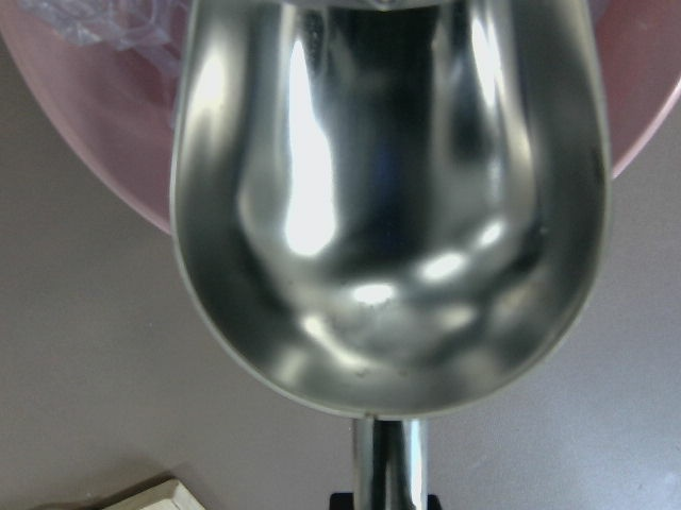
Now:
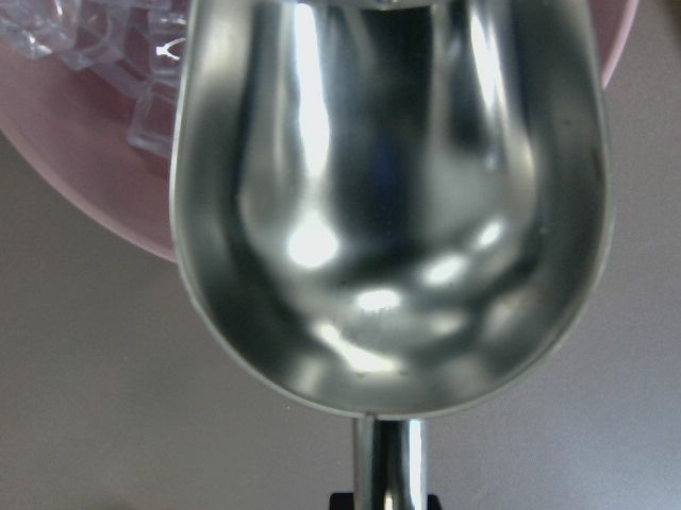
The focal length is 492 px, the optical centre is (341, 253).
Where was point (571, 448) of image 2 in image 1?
[568, 426]
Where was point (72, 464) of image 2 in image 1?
[96, 419]
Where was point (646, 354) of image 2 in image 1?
[651, 345]
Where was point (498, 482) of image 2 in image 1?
[496, 453]
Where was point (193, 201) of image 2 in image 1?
moved
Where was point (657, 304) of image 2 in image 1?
[668, 300]
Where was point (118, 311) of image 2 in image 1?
[144, 281]
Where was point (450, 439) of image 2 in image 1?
[455, 413]
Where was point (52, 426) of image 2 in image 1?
[78, 384]
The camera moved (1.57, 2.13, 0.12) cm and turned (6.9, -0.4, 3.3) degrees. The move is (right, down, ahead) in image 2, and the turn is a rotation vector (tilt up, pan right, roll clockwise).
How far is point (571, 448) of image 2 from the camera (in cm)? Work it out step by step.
In image 1: (568, 426)
Lens distortion: small
Corrected for the turn = (568, 426) rotated by (-6.9, 0.4, -3.3) degrees = (596, 482)
Disparity in y = 482 − 448 = 34 px
Pixels from centre = 482 − 253 = 229 px
Depth = (focal length × move down − pixels from centre × move ahead) / disparity = (492 × 2.13 − 229 × 0.12) / 34 = (1047.96 − 27.48) / 34 = 1020.48 / 34 = 30.0 cm
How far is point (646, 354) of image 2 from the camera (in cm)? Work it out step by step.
In image 1: (651, 345)
Lens distortion: small
Corrected for the turn = (651, 345) rotated by (-6.9, 0.4, -3.3) degrees = (671, 390)
Disparity in y = 390 − 354 = 36 px
Pixels from centre = 390 − 253 = 137 px
Depth = (focal length × move down − pixels from centre × move ahead) / disparity = (492 × 2.13 − 137 × 0.12) / 36 = (1047.96 − 16.44) / 36 = 1031.52 / 36 = 28.7 cm
